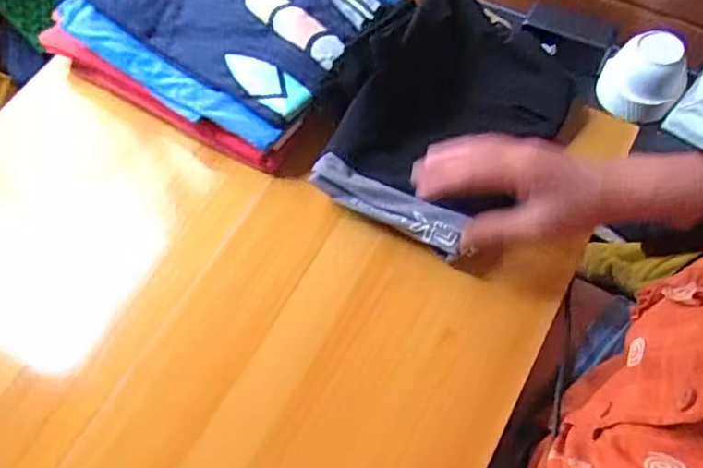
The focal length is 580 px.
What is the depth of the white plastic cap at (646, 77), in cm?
82.2
